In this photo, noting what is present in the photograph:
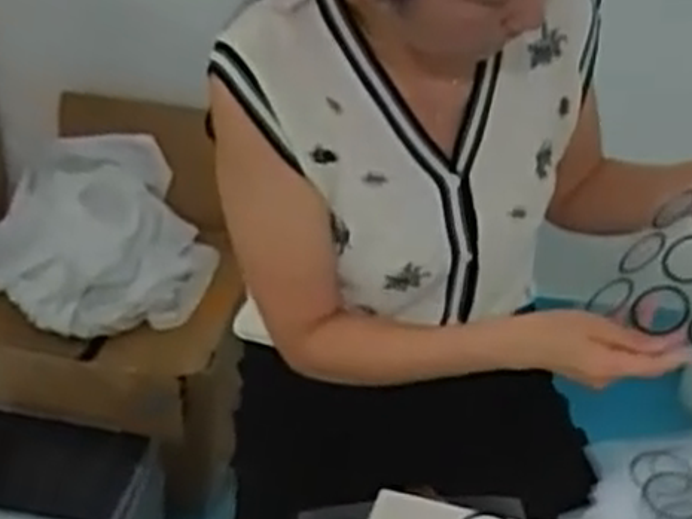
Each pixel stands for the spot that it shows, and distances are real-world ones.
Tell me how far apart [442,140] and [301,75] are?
144 millimetres

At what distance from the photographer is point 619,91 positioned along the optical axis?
4.630 ft

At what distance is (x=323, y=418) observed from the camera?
1.239 m

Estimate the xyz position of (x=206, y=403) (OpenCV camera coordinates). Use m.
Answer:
(-0.199, 0.207, 1.631)

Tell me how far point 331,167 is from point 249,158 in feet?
0.247

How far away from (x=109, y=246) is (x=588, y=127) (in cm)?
82.3

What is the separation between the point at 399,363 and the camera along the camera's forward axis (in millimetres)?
1023

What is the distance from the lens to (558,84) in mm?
1058

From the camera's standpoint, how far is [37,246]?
1733 millimetres

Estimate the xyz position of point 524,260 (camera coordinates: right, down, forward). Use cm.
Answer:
(17.4, 0.1, 108.9)

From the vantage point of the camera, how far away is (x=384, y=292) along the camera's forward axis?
106.3 cm

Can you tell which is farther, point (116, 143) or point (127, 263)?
point (116, 143)

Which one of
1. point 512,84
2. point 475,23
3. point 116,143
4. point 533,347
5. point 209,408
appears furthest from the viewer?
point 116,143

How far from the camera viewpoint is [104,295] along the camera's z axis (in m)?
1.685

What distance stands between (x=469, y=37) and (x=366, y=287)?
0.279 meters

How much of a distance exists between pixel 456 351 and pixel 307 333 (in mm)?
147

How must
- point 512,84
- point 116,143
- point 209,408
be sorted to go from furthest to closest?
point 116,143
point 209,408
point 512,84

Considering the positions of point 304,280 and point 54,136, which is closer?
point 304,280

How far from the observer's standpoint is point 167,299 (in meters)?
1.736

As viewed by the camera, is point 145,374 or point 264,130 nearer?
point 264,130

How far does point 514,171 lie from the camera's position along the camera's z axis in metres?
1.042

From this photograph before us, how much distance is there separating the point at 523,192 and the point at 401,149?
0.128 meters

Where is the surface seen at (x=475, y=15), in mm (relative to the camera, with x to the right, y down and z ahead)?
(97, -183, 851)
